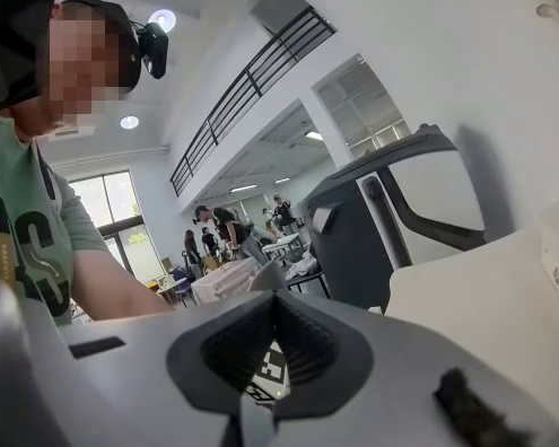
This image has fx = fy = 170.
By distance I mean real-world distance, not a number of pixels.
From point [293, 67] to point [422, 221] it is 2.71 metres.
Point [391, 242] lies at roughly 0.51 metres from the camera.
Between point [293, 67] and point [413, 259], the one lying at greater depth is point [293, 67].
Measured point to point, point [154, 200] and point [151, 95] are 3.00 metres apart.
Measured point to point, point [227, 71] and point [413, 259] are 4.26 metres apart.
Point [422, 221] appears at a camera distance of 0.43 metres.
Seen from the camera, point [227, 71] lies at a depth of 2.70 metres.
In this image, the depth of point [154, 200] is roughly 4.38 metres.
